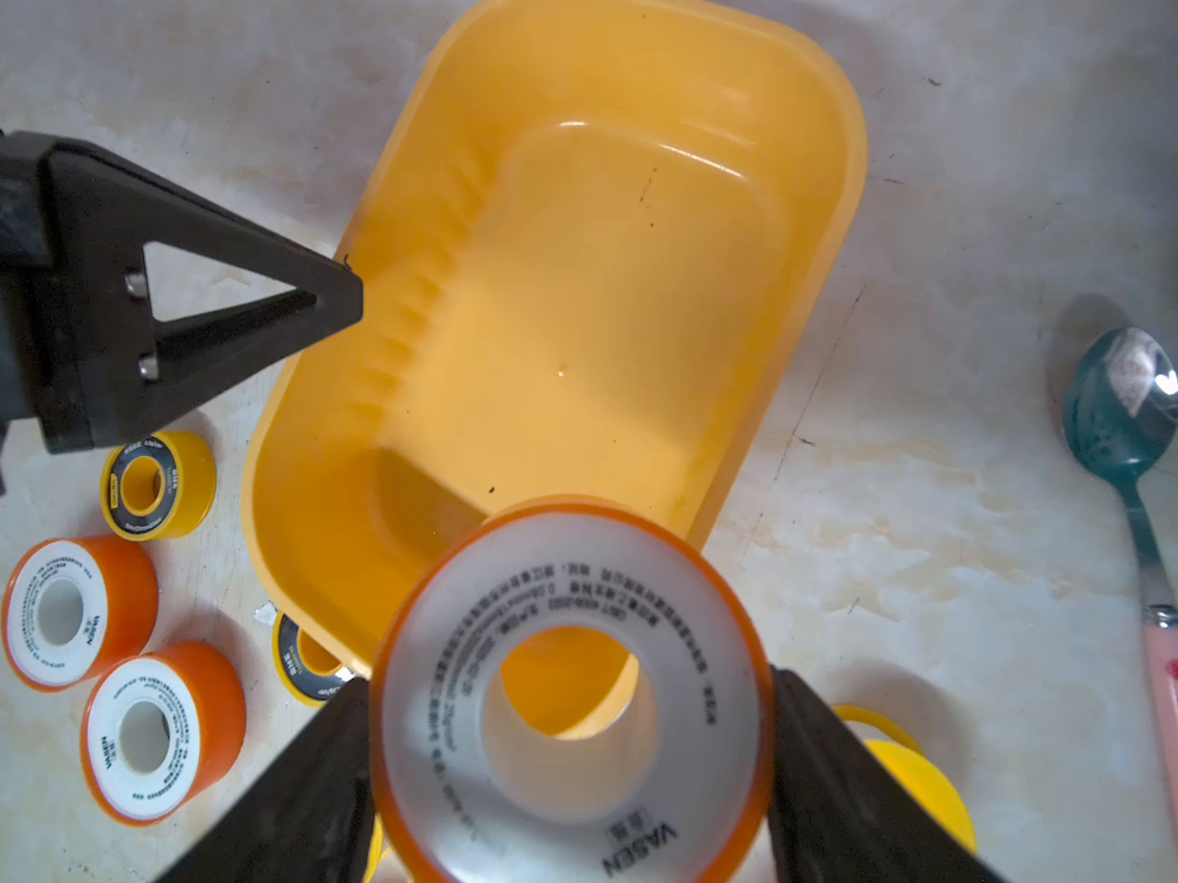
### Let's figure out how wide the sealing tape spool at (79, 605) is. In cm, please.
7.9

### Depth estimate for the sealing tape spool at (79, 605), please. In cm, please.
26.3

